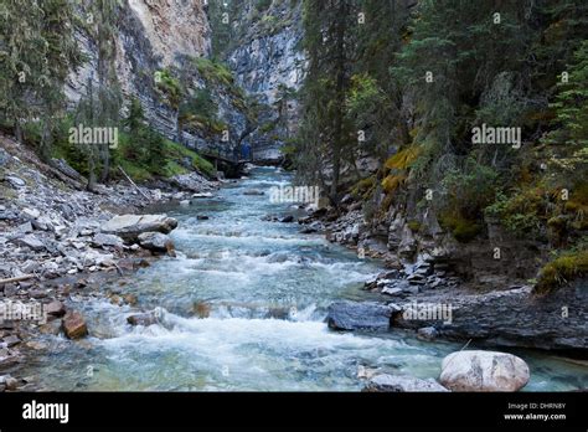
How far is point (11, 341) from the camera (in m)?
8.203
